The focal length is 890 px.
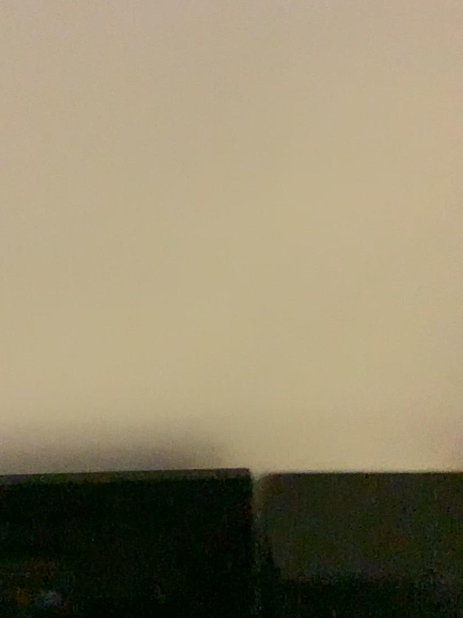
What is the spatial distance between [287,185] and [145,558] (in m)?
0.48

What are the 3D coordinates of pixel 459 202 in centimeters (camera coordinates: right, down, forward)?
(26, -12, 103)

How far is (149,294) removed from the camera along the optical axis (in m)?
1.07

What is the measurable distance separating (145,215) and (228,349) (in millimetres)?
197

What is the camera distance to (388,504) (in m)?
1.15

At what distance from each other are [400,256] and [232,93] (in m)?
0.27

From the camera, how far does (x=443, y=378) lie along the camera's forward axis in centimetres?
111

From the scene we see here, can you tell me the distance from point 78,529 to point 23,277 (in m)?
0.31

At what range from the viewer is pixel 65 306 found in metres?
1.08

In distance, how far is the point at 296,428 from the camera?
3.76 feet

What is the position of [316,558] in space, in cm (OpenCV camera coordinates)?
(11, 32, 115)

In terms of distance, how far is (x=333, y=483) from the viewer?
3.79ft

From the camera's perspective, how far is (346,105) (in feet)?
3.24

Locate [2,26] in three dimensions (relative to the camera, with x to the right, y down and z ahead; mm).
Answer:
(-244, -301, 951)

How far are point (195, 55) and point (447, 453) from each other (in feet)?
1.93

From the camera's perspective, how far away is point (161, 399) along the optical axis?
1.13 m

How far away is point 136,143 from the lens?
1001 millimetres
